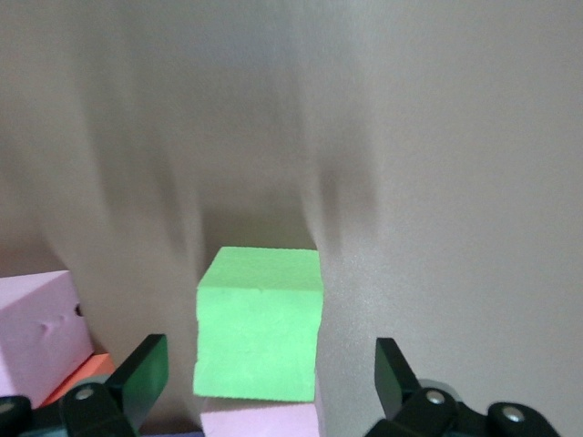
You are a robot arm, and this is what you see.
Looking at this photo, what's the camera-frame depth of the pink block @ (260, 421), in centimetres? roughly 17.1 centimetres
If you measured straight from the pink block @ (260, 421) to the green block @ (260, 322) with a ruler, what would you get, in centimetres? roughly 5.6 centimetres
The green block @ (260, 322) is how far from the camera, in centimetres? roughly 15.4 centimetres
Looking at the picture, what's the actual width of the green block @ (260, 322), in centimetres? roughly 5.3 centimetres
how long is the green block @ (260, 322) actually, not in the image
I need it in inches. roughly 3.2 inches
